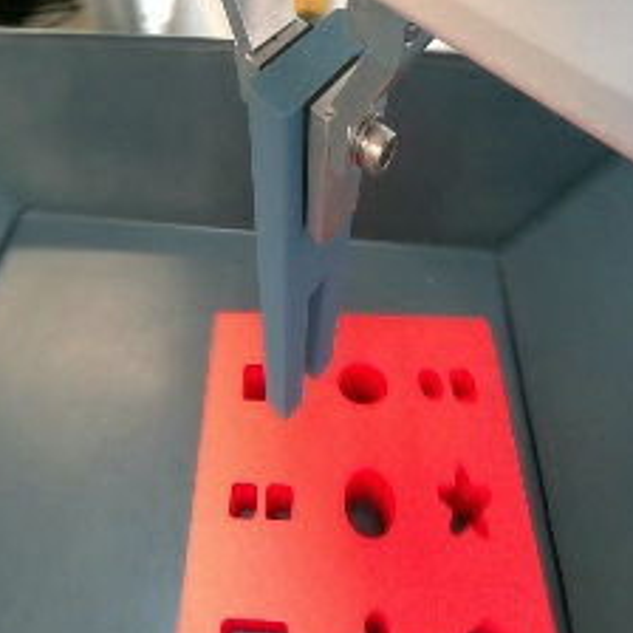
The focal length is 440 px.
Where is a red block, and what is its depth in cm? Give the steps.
Position in the image: (391, 504)
Edge pixels: (199, 478), (521, 478)
Size in the image = 521 - 199 = 322 px
True size ~ 22.6 cm
Distance from the camera = focal length * true size / size in the image = 440 * 22.6 / 322 = 30.9 cm
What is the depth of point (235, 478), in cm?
31.0
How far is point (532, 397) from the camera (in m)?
0.38
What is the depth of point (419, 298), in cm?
44.0
